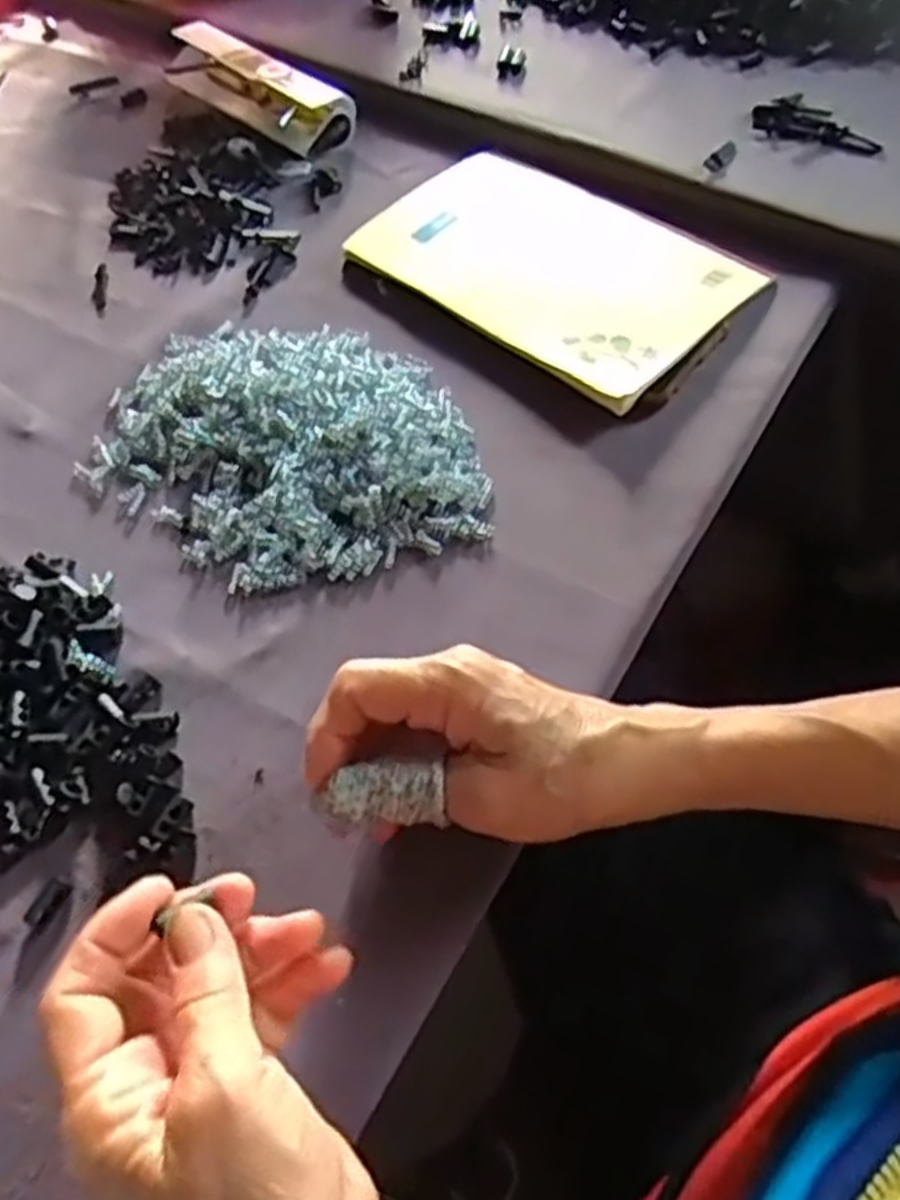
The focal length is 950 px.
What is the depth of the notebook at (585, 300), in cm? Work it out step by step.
Endpoints: (416, 187), (705, 356)
Actual size ≈ 19.0 cm
Apparent size = √((705 - 416)² + (356 - 187)²) = 335 px
Distance from the camera = focal length · actual size / apparent size = 950 · 19.0 / 335 = 53.9 cm
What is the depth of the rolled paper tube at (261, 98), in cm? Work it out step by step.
Endpoints: (172, 36), (355, 128)
Actual size ≈ 14.0 cm
Apparent size = √((355 - 172)² + (128 - 36)²) = 205 px
Distance from the camera = focal length · actual size / apparent size = 950 · 14.0 / 205 = 64.9 cm
